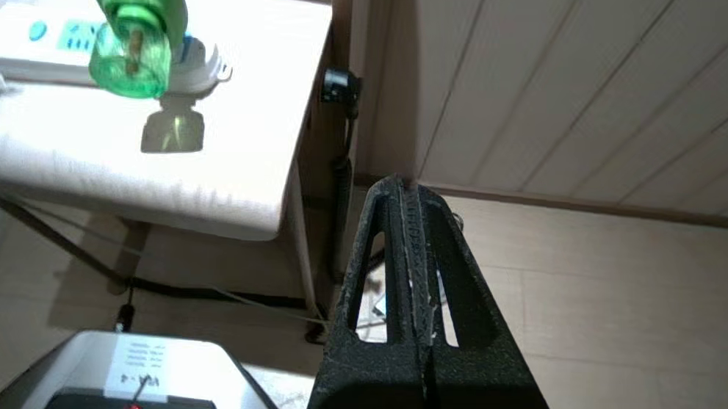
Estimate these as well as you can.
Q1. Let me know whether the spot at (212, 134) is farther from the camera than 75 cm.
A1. No

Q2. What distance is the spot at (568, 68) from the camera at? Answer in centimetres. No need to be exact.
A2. 68 cm from the camera.

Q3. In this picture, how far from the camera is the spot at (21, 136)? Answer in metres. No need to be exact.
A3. Somewhere near 0.33 m.

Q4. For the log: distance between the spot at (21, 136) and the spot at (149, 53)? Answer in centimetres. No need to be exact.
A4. 13 cm

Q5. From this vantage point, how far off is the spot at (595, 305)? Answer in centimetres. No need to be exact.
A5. Close to 111 cm.

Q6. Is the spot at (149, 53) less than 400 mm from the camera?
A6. Yes

